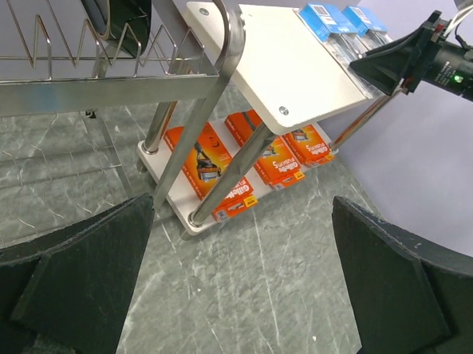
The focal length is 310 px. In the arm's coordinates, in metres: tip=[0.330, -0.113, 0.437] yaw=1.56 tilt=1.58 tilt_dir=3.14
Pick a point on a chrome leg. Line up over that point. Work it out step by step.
Chrome leg: pixel (263, 136)
Spot straight below the gripper: (116, 346)
Offset right in the image ≈ 0.069 m
Offset up in the image ≈ 0.172 m
Image right, in the arm's axes = (cos(yaw), sin(yaw)) = (cos(1.56), sin(1.56)) = (0.011, 1.000)
Image up, in the arm's axes = (-sin(yaw), cos(yaw)) = (-1.000, 0.011)
Move = offset right × image right + offset up × image up = 0.069 × (0.011, 1.000) + 0.172 × (-1.000, 0.011) = (-0.171, 0.071) m
Target = tip + move = (0.330, -0.113) + (-0.171, 0.071) = (0.159, -0.042) m
Length of the move = √((-0.171)² + 0.071²) = 0.185 m
Lined up before the move (within 0.02 m)? 0.185 ≥ 0.02, so no
